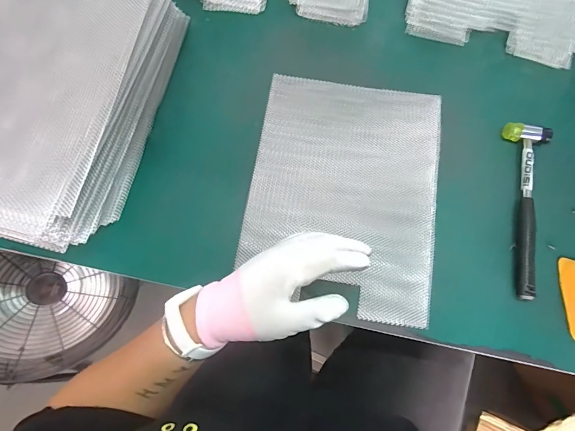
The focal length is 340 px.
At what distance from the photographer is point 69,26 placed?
1.433 feet

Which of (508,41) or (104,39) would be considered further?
(508,41)

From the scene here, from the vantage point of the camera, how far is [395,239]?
0.445 metres

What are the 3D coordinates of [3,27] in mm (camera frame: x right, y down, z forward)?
(-329, -220, 437)

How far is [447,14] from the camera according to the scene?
18.94 inches

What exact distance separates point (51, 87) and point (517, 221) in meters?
0.595

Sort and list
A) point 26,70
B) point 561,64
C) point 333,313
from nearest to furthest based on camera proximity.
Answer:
point 333,313 < point 26,70 < point 561,64

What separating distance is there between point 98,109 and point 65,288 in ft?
2.259

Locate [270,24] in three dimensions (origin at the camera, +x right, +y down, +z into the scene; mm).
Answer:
(-25, -298, 540)

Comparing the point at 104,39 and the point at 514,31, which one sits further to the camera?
the point at 514,31

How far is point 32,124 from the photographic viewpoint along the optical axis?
404 millimetres

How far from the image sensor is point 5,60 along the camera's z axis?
0.421 metres

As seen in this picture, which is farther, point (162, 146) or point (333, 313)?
point (162, 146)

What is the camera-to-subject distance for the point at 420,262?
1.410 ft

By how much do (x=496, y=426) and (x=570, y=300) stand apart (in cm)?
44.5

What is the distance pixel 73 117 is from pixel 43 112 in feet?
0.107

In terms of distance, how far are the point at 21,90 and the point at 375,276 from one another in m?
0.461

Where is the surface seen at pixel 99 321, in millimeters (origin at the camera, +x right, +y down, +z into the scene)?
(-509, 291, 995)

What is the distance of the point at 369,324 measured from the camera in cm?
41.8

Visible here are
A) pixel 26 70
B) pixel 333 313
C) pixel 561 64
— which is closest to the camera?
pixel 333 313

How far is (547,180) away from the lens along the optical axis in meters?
0.453

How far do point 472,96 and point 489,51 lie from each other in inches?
3.04

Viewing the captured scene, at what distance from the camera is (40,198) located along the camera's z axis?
0.385m
